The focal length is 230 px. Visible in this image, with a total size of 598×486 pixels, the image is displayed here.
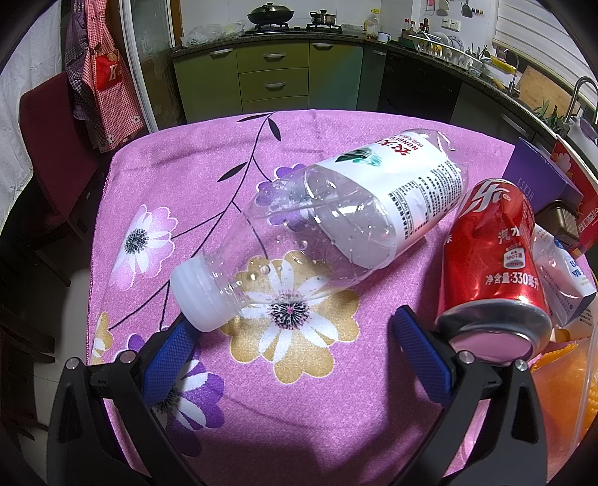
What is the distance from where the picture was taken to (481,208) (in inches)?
3.67

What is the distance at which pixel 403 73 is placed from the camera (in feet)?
3.053

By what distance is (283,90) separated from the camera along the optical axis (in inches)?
51.88

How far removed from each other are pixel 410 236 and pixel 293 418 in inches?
3.92

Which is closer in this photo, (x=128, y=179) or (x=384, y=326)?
(x=384, y=326)

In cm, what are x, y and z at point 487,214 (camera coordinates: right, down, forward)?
(9.7, -1.6, 8.7)

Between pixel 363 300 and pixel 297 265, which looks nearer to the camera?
pixel 297 265

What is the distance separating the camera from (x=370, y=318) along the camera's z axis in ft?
0.373

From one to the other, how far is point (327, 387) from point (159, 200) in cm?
18.0

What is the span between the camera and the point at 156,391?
0.061 m

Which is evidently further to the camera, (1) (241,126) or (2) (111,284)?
(1) (241,126)

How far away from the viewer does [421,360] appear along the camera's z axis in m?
0.077

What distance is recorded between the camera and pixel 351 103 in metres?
1.505

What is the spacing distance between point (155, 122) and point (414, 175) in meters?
1.114

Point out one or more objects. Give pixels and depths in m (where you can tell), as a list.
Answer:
- empty clear plastic bottle (336, 221)
- pink flowered tablecloth (186, 157): 0.186 m
- red soda can (493, 261): 0.072 m

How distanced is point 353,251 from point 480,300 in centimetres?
5.6

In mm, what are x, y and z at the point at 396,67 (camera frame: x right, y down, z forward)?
(580, -1044, 957)

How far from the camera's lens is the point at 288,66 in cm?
118.1
